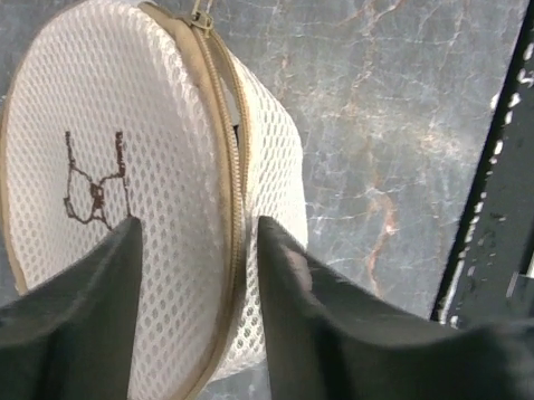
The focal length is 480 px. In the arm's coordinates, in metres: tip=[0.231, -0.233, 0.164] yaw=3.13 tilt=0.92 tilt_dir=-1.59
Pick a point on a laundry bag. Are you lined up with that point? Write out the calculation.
Laundry bag: at (103, 121)
Going straight down, the gripper lands at: (197, 227)
Error right in the image ~ -0.033 m
Error up in the image ~ 0.036 m
Image right, in the arm's axes = (cos(yaw), sin(yaw)) = (cos(3.13), sin(3.13)) = (-1.000, 0.012)
Image up, in the arm's axes = (-sin(yaw), cos(yaw)) = (-0.012, -1.000)
Move = error right * image right + error up * image up = -0.033 * (-1.000, 0.012) + 0.036 * (-0.012, -1.000) = (0.033, -0.036) m
Goal = tip + move = (0.231, -0.233) + (0.033, -0.036) = (0.264, -0.269) m
Length of the move = sqrt(0.033**2 + (-0.036)**2) = 0.049 m
Lined up (within 0.02 m)? 0.049 >= 0.02, so no
